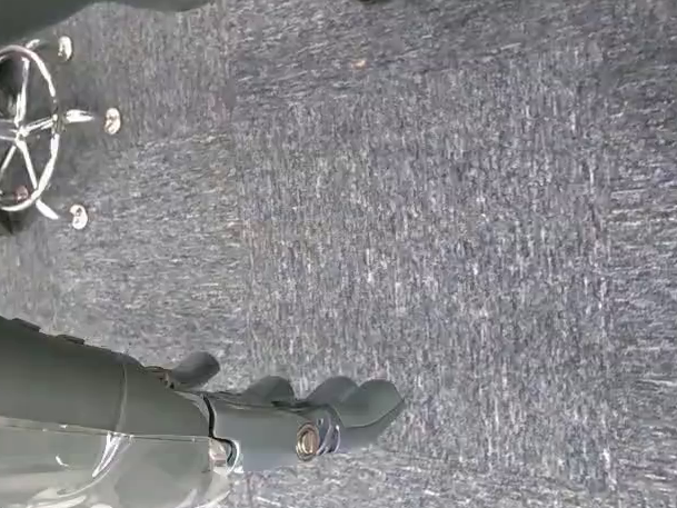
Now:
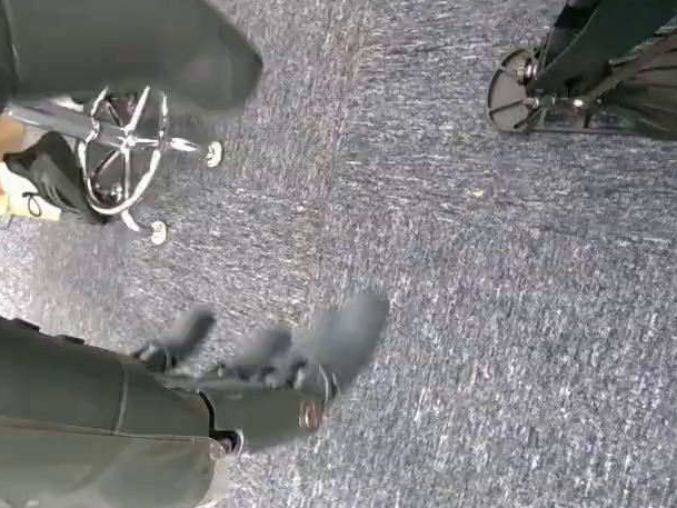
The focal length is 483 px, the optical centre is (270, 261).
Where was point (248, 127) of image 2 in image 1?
[137, 83]
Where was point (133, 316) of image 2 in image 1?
[77, 308]
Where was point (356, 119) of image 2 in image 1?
[236, 39]
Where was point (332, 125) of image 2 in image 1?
[217, 51]
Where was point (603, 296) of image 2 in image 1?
[485, 108]
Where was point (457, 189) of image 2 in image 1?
[342, 66]
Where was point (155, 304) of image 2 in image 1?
[95, 287]
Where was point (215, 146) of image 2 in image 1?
[111, 112]
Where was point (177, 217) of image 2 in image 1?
[93, 195]
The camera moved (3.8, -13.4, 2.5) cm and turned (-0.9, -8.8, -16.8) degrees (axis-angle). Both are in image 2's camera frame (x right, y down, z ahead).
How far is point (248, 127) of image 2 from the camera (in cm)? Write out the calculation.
Match in image 1: (137, 83)
Lens distortion: small
Corrected for the turn = (137, 83) rotated by (0.9, 8.8, 16.8) degrees = (269, 59)
Shift in y = 59 - 127 = -68 px
Pixels from centre = 59 - 261 = -202 px
Depth = (focal length * move down - pixels from centre * move ahead) / shift = (483 * (-13.4) - (-202) * 2.5) / (-68) = (-6472.2 - (-505)) / (-68) = -5967.2 / (-68) = 87.8 cm
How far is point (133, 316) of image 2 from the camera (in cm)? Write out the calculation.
Match in image 1: (77, 308)
Lens distortion: small
Corrected for the turn = (77, 308) rotated by (0.9, 8.8, 16.8) degrees = (154, 254)
Shift in y = 254 - 316 = -62 px
Pixels from centre = 254 - 261 = -7 px
Depth = (focal length * move down - pixels from centre * move ahead) / shift = (483 * (-13.4) - (-7) * 2.5) / (-62) = (-6472.2 - (-17.5)) / (-62) = -6454.7 / (-62) = 104.1 cm
